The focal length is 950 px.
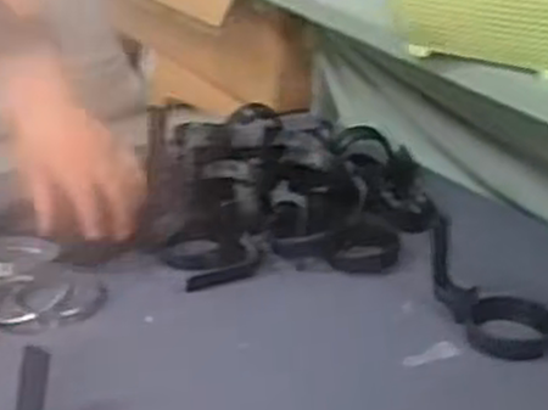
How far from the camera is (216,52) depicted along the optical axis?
135.4 centimetres

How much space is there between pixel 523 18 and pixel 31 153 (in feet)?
1.366

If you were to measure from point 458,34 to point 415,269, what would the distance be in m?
0.208

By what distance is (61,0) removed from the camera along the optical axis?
2153 millimetres

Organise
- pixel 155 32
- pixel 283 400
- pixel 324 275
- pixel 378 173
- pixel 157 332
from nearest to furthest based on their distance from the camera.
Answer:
pixel 283 400 < pixel 157 332 < pixel 324 275 < pixel 378 173 < pixel 155 32

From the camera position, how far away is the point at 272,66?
4.278 feet

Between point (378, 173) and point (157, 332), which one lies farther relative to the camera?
point (378, 173)

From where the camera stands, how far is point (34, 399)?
2.083 ft

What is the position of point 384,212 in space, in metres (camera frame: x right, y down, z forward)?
(0.106, 0.007, 0.916)

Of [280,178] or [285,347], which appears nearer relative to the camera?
[285,347]

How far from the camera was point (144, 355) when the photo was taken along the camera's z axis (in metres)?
0.741

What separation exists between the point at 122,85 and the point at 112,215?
4.760 feet

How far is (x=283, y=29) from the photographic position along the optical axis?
1.283 meters

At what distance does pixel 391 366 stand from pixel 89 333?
0.784 ft

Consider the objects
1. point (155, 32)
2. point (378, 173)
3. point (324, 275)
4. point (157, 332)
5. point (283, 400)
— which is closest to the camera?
point (283, 400)

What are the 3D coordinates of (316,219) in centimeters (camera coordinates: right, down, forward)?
(4.0, 1.4, 89.5)

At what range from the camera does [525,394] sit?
68.0cm

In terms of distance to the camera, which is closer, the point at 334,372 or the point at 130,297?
the point at 334,372

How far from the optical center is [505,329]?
0.743m

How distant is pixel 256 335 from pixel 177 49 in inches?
28.85

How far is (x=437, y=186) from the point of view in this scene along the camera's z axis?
3.292 ft

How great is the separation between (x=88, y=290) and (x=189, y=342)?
4.06 inches

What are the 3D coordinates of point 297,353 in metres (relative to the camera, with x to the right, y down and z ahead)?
(0.019, 0.116, 0.747)
